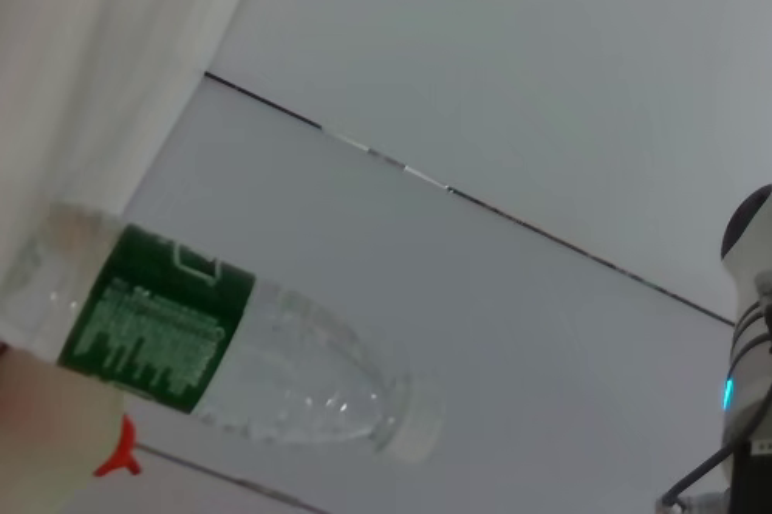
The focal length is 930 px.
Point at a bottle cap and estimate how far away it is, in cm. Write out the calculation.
Location: (410, 445)
Opposite edges: (403, 417), (438, 433)
Size in pixels = √((438 - 403)² + (433 - 417)²) = 38 px
Real size ≈ 1.7 cm
Distance from the camera = focal length · real size / size in pixels = 930 · 1.7 / 38 = 41.6 cm
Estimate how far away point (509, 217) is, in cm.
103.7
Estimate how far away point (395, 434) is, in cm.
39.3
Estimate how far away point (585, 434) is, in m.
0.88
